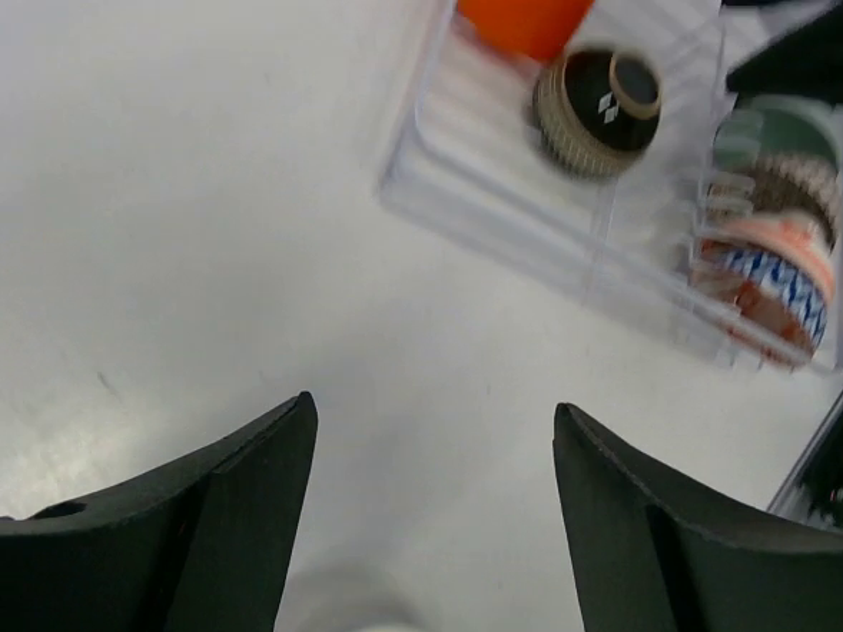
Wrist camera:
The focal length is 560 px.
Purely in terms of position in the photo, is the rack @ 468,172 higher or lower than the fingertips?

Higher

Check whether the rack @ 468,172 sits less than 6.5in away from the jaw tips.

No

